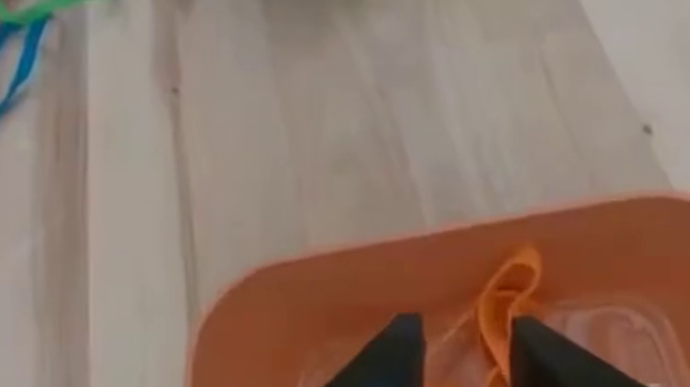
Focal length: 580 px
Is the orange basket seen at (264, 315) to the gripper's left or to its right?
Left.
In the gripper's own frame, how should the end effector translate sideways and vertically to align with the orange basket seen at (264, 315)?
5.6 cm left, 2.7 cm down.
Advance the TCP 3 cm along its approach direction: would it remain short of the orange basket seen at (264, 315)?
Yes.
